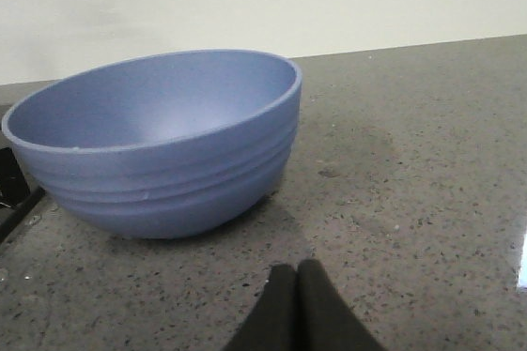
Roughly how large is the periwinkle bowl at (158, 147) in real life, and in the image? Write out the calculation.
True size ~ 12.1 cm
Edge pixels: (25, 164), (296, 130)
Apparent size = sqrt((296 - 25)**2 + (164 - 130)**2) = 273 px
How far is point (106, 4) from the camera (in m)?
0.53
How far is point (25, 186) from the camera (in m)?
0.31
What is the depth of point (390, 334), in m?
0.18
